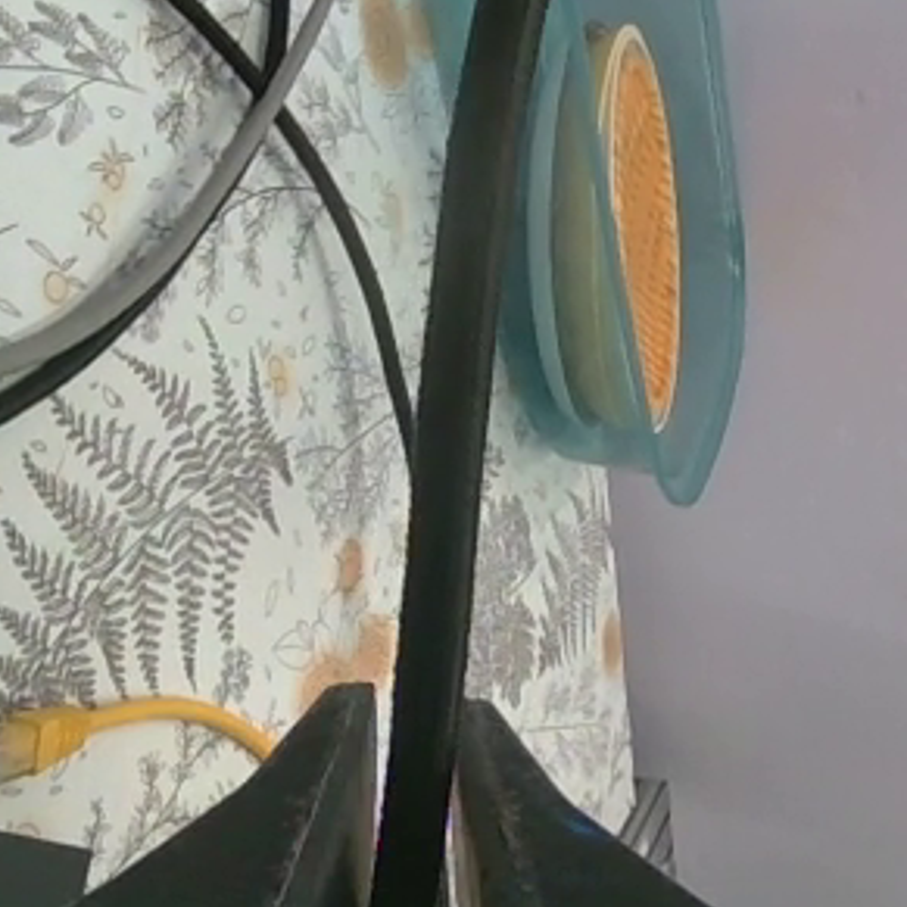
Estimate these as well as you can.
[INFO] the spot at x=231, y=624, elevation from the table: 0.0 centimetres
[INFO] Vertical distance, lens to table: 21.4 centimetres
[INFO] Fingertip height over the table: 15.1 centimetres
